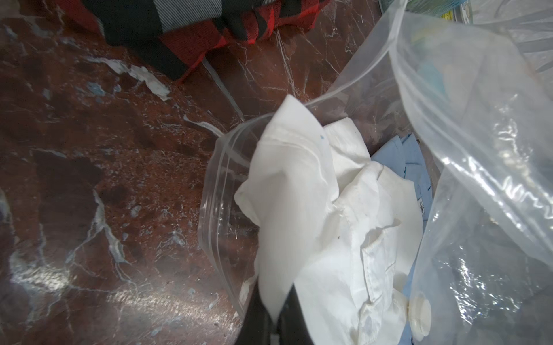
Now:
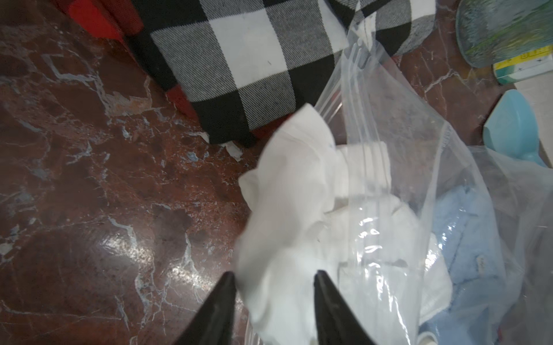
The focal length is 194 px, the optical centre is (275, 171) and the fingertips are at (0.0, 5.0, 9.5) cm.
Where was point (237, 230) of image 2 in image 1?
[171, 185]
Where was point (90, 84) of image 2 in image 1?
out of view
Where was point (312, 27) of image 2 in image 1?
out of view
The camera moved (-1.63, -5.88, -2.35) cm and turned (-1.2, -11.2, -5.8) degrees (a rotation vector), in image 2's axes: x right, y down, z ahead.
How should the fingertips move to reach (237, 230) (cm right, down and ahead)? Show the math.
In image 1: (171, 185)
Lens distortion: small
Corrected for the turn = (171, 185) rotated by (1.2, 11.2, 5.8) degrees = (215, 172)
Parallax in y = 172 - 230 = -58 px
Pixels from centre = 172 - 171 = 1 px
Depth = (focal length * move down - pixels from centre * move ahead) / parallax = (194 * (-5.88) - 1 * (-2.35)) / (-58) = (-1140.72 - (-2.35)) / (-58) = -1138.37 / (-58) = 19.6 cm
Right of the camera ≈ -3.9 cm
Down from the camera ≈ 5.6 cm
From the fingertips = (right, down, depth) - fingertips = (-3.9, 5.6, 19.6) - (0.0, 5.0, 9.5) = (-3.9, 0.6, 10.1) cm
Between the fingers? no
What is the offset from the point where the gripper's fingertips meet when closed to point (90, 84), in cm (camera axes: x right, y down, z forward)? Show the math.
In image 1: out of view, so can't triangulate
Depth by eye ≈ 15.8 cm
Right of the camera ≈ -15.2 cm
Down from the camera ≈ -6.7 cm
From the fingertips = (right, down, depth) - fingertips = (-15.2, -6.7, 15.8) - (0.0, 5.0, 9.5) = (-15.2, -11.7, 6.3) cm
Between the fingers? no
